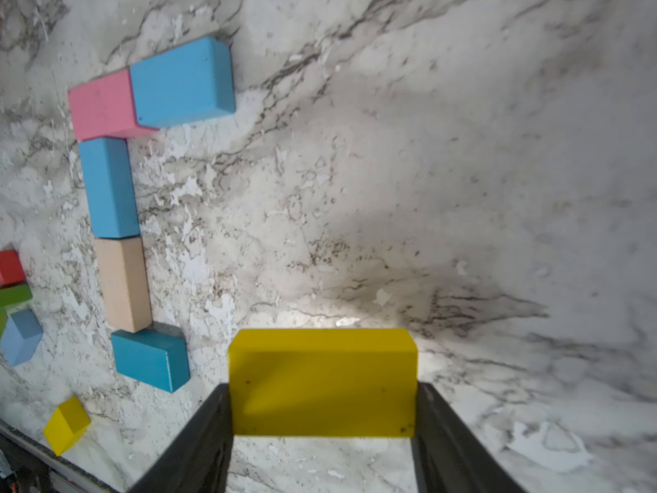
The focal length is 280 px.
Question: How wide does the tan block at column 122, row 284 measure in cm? Just the number.
Answer: 3.3

Question: From the camera's point of view, is the yellow block at column 322, row 362 or the tan block at column 122, row 284 farther away?
Answer: tan block

Question: Not the length, the width: how wide is the teal block at column 150, row 358 in cm? Just the number.
Answer: 3.3

Question: which is deeper the light blue block at column 183, row 82 or the pink block at column 102, row 104
Answer: pink block

